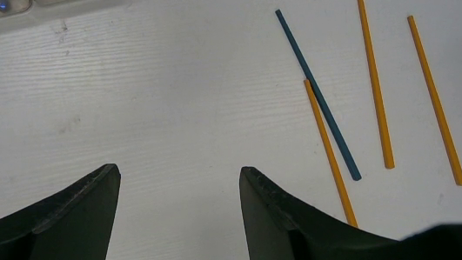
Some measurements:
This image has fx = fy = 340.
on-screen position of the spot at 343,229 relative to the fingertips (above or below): below
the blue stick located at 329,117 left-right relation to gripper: right
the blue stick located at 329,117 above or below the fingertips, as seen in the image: above
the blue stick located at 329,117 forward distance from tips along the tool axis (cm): 14
